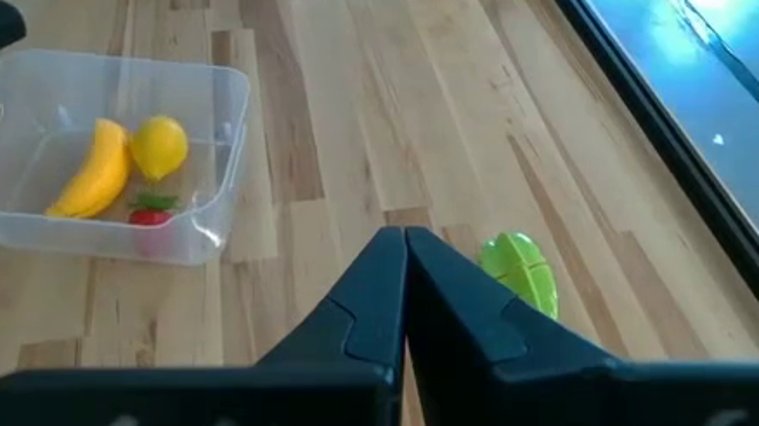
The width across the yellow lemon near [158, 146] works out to 0.044 m.
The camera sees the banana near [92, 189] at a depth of 0.422 m.
